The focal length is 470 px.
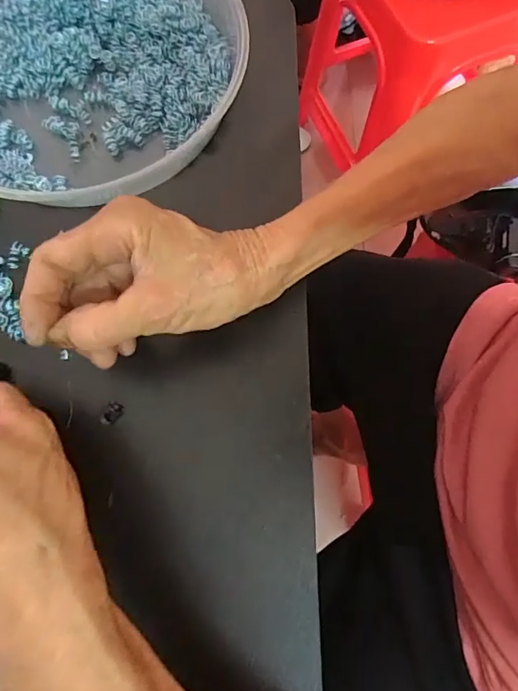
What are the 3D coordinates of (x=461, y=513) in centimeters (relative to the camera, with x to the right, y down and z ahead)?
(15.2, 12.1, 37.0)

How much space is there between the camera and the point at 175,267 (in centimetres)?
22.4

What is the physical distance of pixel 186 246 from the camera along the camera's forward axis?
9.00 inches

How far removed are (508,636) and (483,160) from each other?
309 mm

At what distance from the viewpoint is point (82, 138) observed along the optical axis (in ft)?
1.057

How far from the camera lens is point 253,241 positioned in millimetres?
245

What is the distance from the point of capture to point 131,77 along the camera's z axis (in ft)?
1.044

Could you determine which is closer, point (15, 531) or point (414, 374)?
point (15, 531)

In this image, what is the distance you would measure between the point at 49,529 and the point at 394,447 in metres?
0.385

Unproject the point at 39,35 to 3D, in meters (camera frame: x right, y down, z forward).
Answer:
(-0.161, -0.229, 0.326)

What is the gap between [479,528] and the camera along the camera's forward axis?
1.153 feet

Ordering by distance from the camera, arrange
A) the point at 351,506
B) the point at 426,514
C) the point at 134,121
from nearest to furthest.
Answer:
the point at 134,121, the point at 426,514, the point at 351,506

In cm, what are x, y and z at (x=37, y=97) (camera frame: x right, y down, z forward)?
(-16.1, -18.3, 33.0)

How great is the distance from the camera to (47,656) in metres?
0.189

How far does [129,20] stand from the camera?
1.062ft

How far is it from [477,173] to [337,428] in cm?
48.3

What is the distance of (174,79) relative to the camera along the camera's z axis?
1.042 ft

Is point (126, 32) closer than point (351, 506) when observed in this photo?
Yes

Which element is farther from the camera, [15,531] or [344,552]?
[344,552]

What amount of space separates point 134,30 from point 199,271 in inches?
9.03

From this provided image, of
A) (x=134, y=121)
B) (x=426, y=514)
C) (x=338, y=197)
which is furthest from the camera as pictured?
(x=426, y=514)

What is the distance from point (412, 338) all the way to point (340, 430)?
228mm
